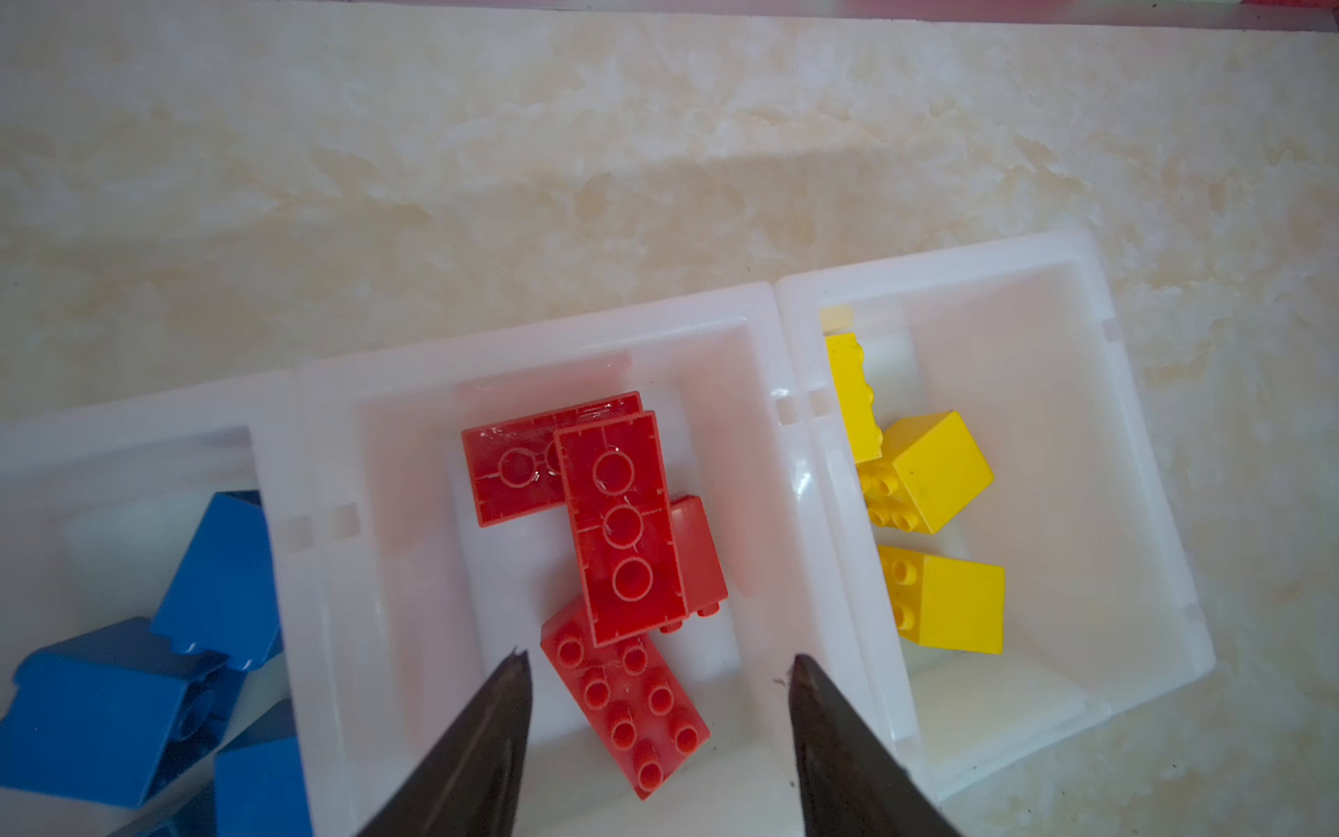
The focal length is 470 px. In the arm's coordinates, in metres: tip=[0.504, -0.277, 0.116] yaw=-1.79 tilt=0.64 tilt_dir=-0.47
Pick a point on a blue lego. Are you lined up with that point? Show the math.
Blue lego: at (123, 710)
Going straight down, the gripper lands at: (623, 610)
Gap right in the image ≈ -0.139 m
Gap up in the image ≈ -0.022 m
Image right, in the arm's axes = (cos(yaw), sin(yaw)) = (cos(-1.79), sin(-1.79)) = (-0.217, -0.976)
Image up, in the arm's axes = (-sin(yaw), cos(yaw)) = (0.976, -0.217)
Move = gap right × image right + gap up × image up = -0.139 × (-0.217, -0.976) + (-0.022) × (0.976, -0.217) = (0.009, 0.140) m
New position = tip + move = (0.504, -0.277) + (0.009, 0.140) = (0.513, -0.137) m
Distance to move = √(0.009² + 0.140²) = 0.140 m
Lined up (within 0.02 m)? 0.140 ≥ 0.02, so no
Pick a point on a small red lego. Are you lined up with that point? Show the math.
Small red lego: at (621, 681)
Going straight down, the gripper lands at: (623, 610)
Gap right in the image ≈ 0.002 m
Gap up in the image ≈ -0.028 m
Image right, in the arm's axes = (cos(yaw), sin(yaw)) = (cos(-1.79), sin(-1.79)) = (-0.217, -0.976)
Image up, in the arm's axes = (-sin(yaw), cos(yaw)) = (0.976, -0.217)
Move = gap right × image right + gap up × image up = 0.002 × (-0.217, -0.976) + (-0.028) × (0.976, -0.217) = (-0.028, 0.004) m
New position = tip + move = (0.504, -0.277) + (-0.028, 0.004) = (0.476, -0.273) m
Distance to move = √((-0.028)² + 0.004²) = 0.028 m
Lined up (within 0.02 m)? 0.028 ≥ 0.02, so no
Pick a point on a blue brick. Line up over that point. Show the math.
Blue brick: at (258, 765)
Going straight down, the gripper lands at: (623, 610)
Gap right in the image ≈ -0.104 m
Gap up in the image ≈ -0.038 m
Image right, in the arm's axes = (cos(yaw), sin(yaw)) = (cos(-1.79), sin(-1.79)) = (-0.217, -0.976)
Image up, in the arm's axes = (-sin(yaw), cos(yaw)) = (0.976, -0.217)
Move = gap right × image right + gap up × image up = -0.104 × (-0.217, -0.976) + (-0.038) × (0.976, -0.217) = (-0.015, 0.110) m
New position = tip + move = (0.504, -0.277) + (-0.015, 0.110) = (0.489, -0.167) m
Distance to move = √((-0.015)² + 0.110²) = 0.111 m
Lined up to begin with (within 0.02 m)? 0.111 ≥ 0.02, so no
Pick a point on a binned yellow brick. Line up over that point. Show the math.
Binned yellow brick: at (946, 594)
Going straight down, the gripper lands at: (623, 610)
Gap right in the image ≈ 0.128 m
Gap up in the image ≈ -0.003 m
Image right, in the arm's axes = (cos(yaw), sin(yaw)) = (cos(-1.79), sin(-1.79)) = (-0.217, -0.976)
Image up, in the arm's axes = (-sin(yaw), cos(yaw)) = (0.976, -0.217)
Move = gap right × image right + gap up × image up = 0.128 × (-0.217, -0.976) + (-0.003) × (0.976, -0.217) = (-0.031, -0.124) m
New position = tip + move = (0.504, -0.277) + (-0.031, -0.124) = (0.473, -0.401) m
Distance to move = √((-0.031)² + (-0.124)²) = 0.128 m
Lined up to begin with (within 0.02 m)? 0.128 ≥ 0.02, so no
